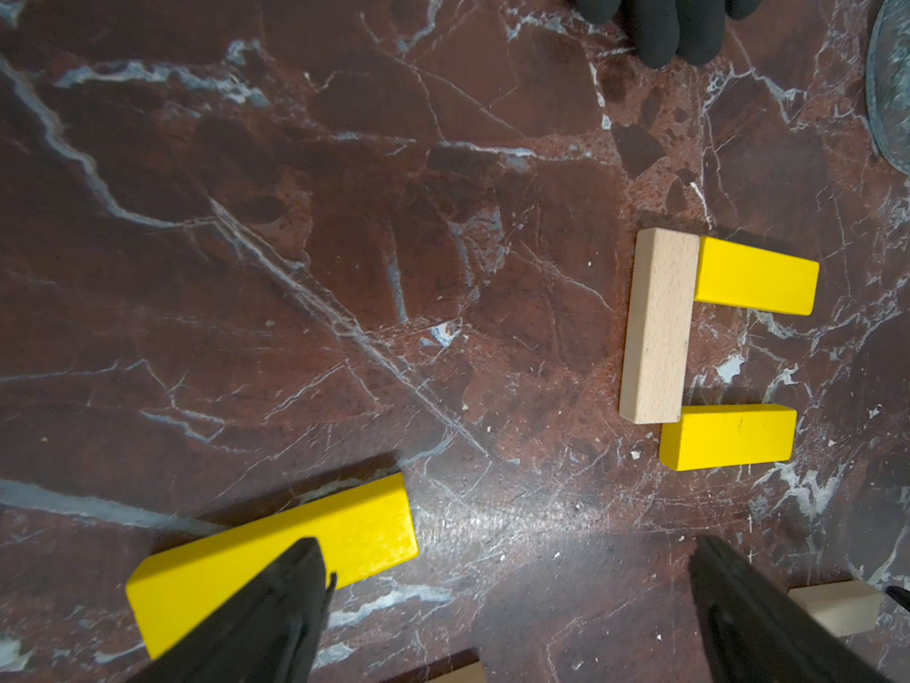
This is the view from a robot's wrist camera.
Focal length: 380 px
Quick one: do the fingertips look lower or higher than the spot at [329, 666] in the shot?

higher

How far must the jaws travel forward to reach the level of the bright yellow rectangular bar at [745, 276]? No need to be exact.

13 cm

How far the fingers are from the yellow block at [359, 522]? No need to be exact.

8 cm

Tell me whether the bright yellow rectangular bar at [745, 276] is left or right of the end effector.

right

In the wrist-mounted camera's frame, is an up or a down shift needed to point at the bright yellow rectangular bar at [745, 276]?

up

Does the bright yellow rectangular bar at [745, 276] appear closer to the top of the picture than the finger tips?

yes

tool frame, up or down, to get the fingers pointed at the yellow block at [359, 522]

down

